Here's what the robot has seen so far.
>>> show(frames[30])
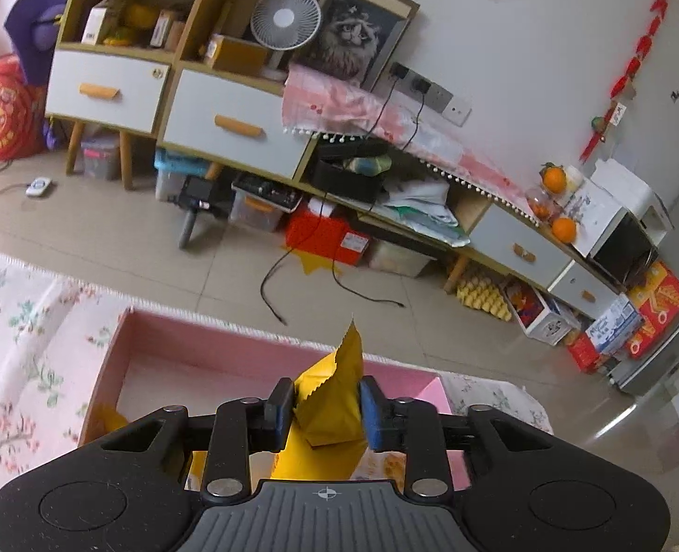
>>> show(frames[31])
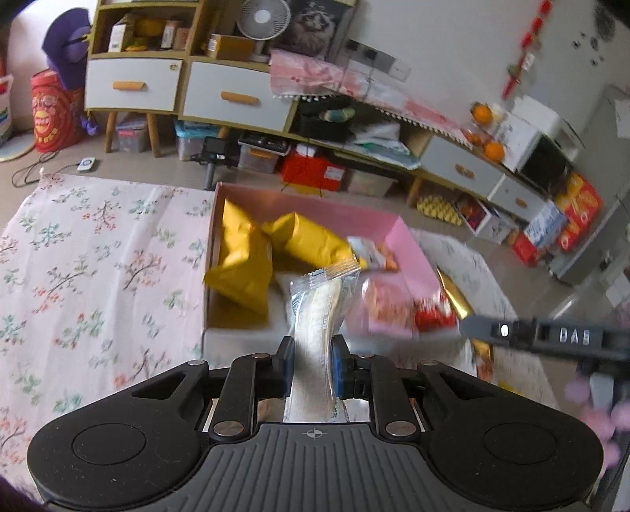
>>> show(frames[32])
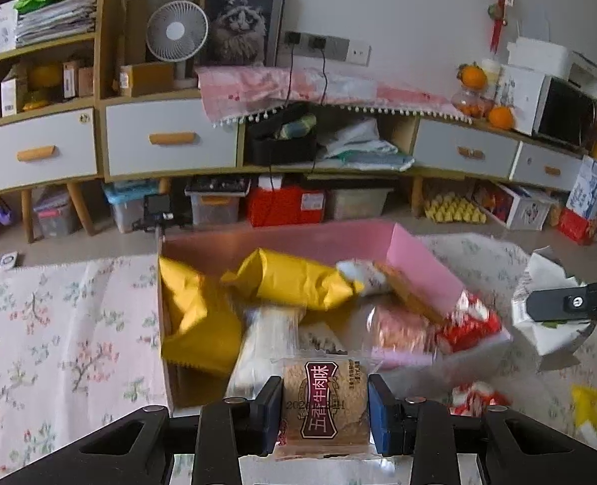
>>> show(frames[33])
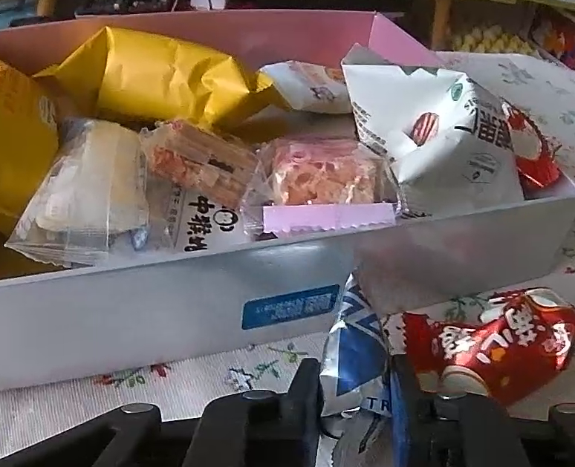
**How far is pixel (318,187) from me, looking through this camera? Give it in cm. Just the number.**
17.8

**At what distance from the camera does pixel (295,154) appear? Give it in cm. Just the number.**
19.0

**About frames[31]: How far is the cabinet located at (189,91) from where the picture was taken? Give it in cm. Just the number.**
76.5

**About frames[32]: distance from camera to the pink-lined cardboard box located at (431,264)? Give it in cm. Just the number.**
35.3

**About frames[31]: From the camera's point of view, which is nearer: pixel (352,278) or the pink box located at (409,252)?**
pixel (352,278)

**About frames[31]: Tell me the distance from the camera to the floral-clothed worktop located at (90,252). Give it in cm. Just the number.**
24.5

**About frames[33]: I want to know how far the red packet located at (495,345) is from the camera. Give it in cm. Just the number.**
15.5

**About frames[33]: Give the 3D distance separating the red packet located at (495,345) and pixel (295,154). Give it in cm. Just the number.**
9.2

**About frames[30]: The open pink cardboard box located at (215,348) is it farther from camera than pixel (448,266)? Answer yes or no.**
No

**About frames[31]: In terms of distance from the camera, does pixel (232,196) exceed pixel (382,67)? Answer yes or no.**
No

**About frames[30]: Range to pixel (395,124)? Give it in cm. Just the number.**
84.5

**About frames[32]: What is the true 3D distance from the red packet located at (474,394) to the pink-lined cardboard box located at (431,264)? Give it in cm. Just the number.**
16.4

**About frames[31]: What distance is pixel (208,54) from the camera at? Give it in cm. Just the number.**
70.9

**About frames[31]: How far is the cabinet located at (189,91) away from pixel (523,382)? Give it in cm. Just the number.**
112.6

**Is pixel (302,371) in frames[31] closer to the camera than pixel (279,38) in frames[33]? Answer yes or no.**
Yes

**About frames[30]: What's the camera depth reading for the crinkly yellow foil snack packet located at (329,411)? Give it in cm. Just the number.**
13.2

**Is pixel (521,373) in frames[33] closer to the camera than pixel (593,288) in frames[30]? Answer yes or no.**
Yes

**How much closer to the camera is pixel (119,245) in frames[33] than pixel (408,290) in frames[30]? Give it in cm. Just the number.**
96.0

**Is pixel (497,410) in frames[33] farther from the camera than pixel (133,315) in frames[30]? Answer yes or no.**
No

